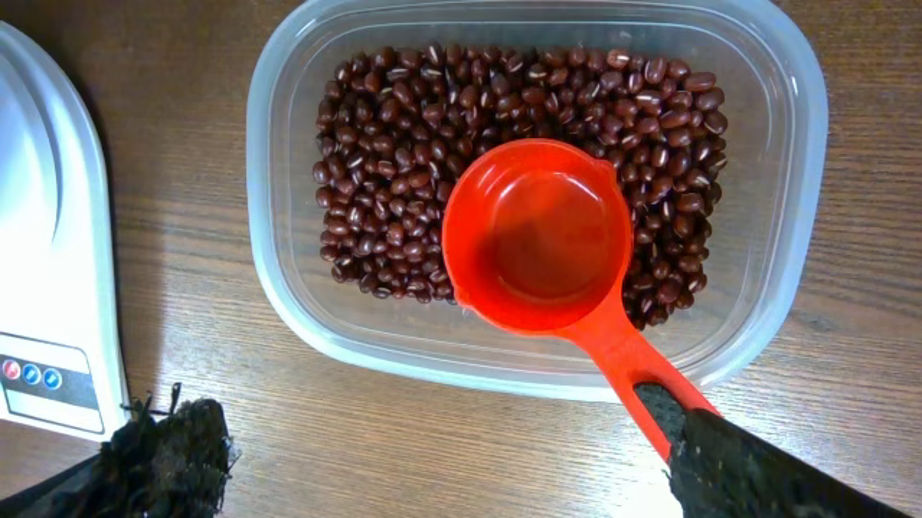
What's the distance between the gripper's fingertips and the white scale at x=62, y=376?
[1] 21 inches
[2] 82 inches
[3] 41 inches
[4] 11 inches
4
How far away along the pointing direction is the scoop at x=536, y=230 from the gripper fingertips?
[1] 4 inches
[2] 3 inches
[3] 2 inches
[4] 1 inch
2
For alignment with the scoop at x=536, y=230, what lateral step should the arm take?
[1] right: 1 inch
[2] left: 1 inch
1
distance from fingertips to the bowl at x=767, y=98?
[1] 5 inches
[2] 10 inches
[3] 1 inch
[4] 2 inches
1
